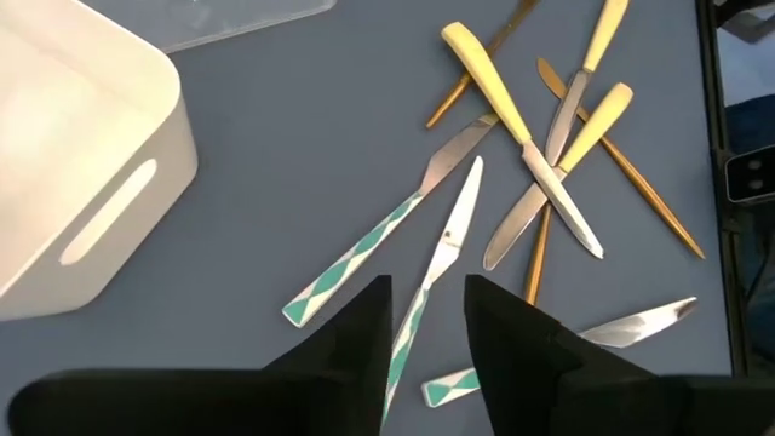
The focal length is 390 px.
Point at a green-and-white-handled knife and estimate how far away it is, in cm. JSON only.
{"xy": [620, 333], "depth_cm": 28.6}
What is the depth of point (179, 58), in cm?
26.2
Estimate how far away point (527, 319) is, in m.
0.08
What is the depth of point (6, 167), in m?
0.22
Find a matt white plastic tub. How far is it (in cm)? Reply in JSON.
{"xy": [98, 151], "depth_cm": 23.2}
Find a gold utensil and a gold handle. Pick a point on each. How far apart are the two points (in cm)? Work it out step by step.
Gold utensil: at (506, 29), depth ≈ 33.8 cm
Gold handle: at (458, 36), depth ≈ 30.3 cm
Offset in the image plane ≈ 5.4 cm
Depth offset = 33.8 - 30.3 = 3.5 cm
Total distance = √(offset in the image plane² + depth offset²) = √(5.4² + 3.5²) = 6.4 cm
